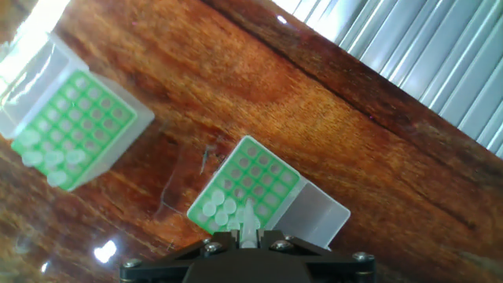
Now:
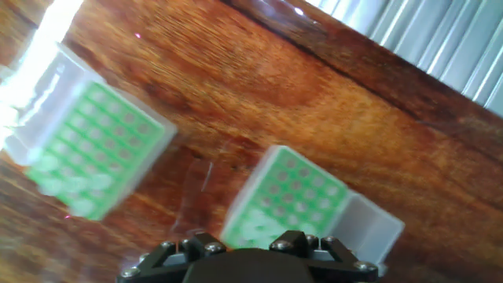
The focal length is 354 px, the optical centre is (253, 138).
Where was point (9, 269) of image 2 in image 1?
out of view
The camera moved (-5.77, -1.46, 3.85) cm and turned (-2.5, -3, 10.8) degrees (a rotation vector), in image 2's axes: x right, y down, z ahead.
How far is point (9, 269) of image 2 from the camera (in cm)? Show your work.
Same point in image 1: out of view, so can't triangulate
Depth ≈ 46.3 cm
